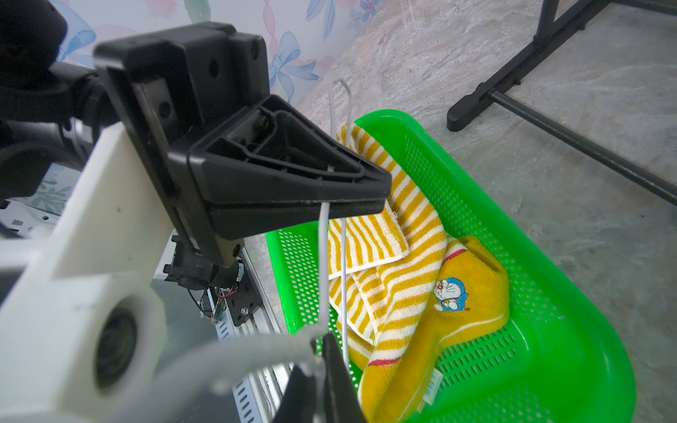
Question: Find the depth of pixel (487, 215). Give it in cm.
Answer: 23.6 cm

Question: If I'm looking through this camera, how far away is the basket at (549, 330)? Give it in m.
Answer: 0.219 m

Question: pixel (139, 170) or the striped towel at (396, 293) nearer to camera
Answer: pixel (139, 170)

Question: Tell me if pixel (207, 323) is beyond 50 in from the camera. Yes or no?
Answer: no

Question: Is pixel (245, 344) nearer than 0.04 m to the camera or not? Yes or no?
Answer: no

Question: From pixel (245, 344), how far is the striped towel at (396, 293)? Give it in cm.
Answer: 22.4 cm

